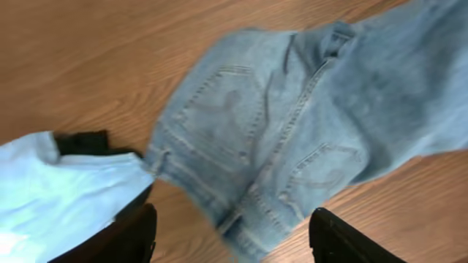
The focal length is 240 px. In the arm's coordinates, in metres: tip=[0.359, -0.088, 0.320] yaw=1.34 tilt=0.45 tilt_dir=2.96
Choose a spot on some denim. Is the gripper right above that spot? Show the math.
Denim: at (304, 109)
Going straight down, the gripper lands at: (238, 150)
Gap right in the picture ≈ 0.114 m
Gap up in the picture ≈ 0.073 m
Picture right, in the arm's axes = (cos(yaw), sin(yaw)) = (cos(1.34), sin(1.34)) = (0.229, 0.973)
Picture up, in the arm's axes = (-sin(yaw), cos(yaw)) = (-0.973, 0.229)
Move = gap right × picture right + gap up × picture up = 0.114 × (0.229, 0.973) + 0.073 × (-0.973, 0.229) = (-0.045, 0.128) m
Goal = tip + move = (0.359, -0.088) + (-0.045, 0.128) = (0.314, 0.040) m
Distance to move = √((-0.045)² + 0.128²) = 0.136 m
Lined up (within 0.02 m)? 0.136 ≥ 0.02, so no
